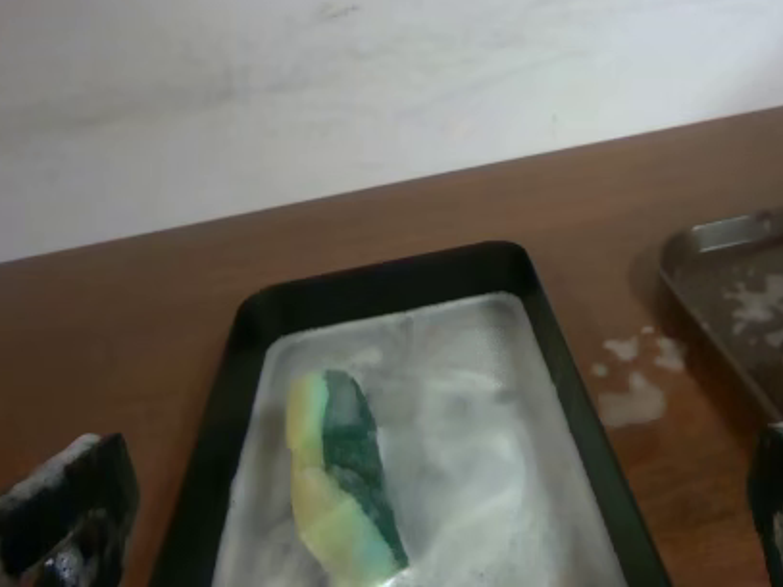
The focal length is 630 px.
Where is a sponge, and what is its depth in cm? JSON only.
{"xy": [339, 499], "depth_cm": 24.1}
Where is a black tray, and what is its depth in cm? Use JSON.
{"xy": [403, 285], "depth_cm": 41.9}
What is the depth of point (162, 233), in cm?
61.8
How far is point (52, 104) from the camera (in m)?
0.563
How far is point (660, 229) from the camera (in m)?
0.470
